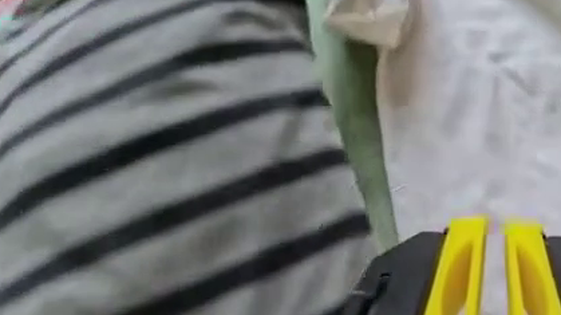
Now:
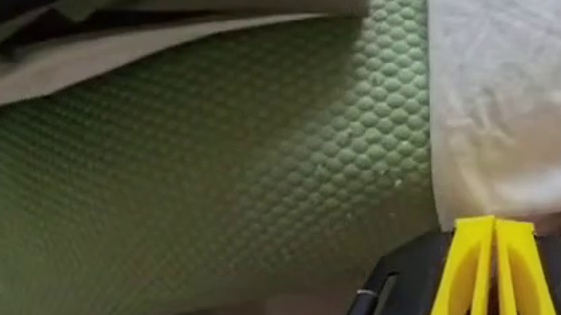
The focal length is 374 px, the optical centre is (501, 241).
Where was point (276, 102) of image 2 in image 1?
out of view
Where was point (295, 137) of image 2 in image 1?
out of view
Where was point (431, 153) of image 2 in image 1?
out of view
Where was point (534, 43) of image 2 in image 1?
out of view
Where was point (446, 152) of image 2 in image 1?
out of view
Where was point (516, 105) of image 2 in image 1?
out of view
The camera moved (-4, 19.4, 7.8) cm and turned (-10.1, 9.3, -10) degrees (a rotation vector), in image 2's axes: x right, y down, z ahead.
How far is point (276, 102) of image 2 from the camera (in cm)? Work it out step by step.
Match in image 1: out of view, so can't triangulate
Estimated depth ~ 15.6 cm
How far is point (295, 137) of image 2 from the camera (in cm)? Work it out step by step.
Match in image 1: out of view, so can't triangulate
Estimated depth ~ 16.2 cm
